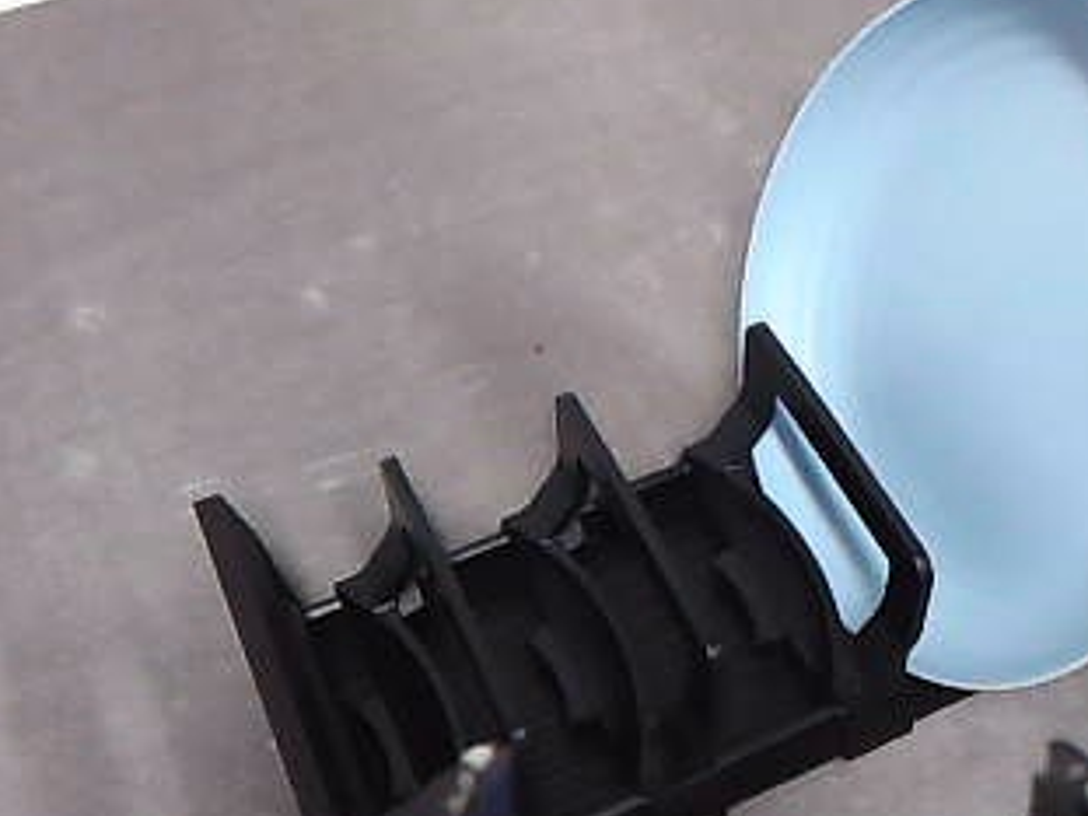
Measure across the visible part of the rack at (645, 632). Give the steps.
True size ≈ 17.5 cm
Edge pixels: (274, 733), (908, 522)
Size in pixels = √((908 − 274)² + (733 − 522)²) = 668 px
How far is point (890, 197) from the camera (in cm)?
50.0
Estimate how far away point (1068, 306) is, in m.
0.451
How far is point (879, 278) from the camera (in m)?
0.507
